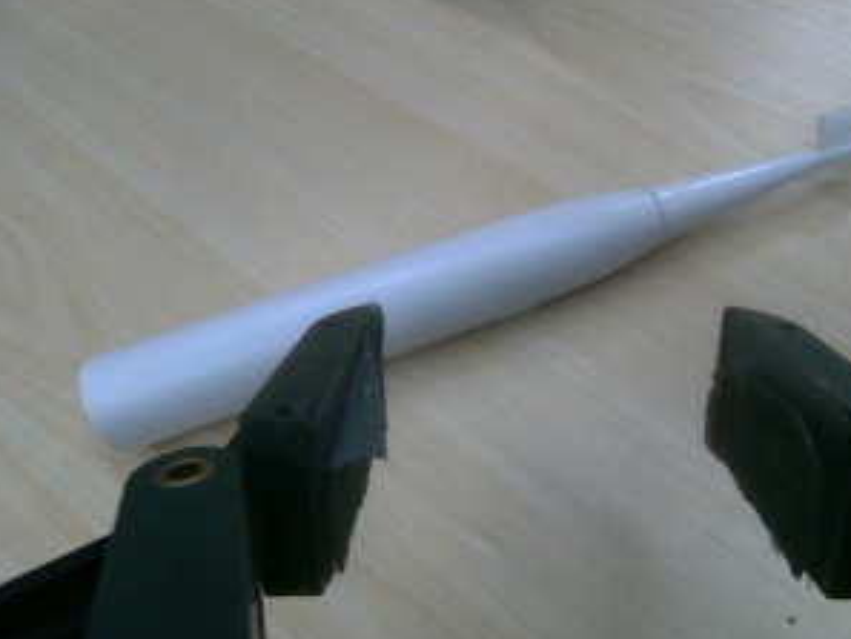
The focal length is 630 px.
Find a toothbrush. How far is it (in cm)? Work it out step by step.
Pixel: (459, 287)
Edges: (478, 229), (508, 315)
Span in the image = sqrt((508 - 478)^2 + (315 - 229)^2) = 91 px
Real span: about 2.5 cm
Distance = focal length * real span / span in the image = 630 * 2.5 / 91 = 17.3 cm
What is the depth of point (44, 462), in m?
0.158
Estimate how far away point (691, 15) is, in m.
0.235
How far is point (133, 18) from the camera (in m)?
0.250
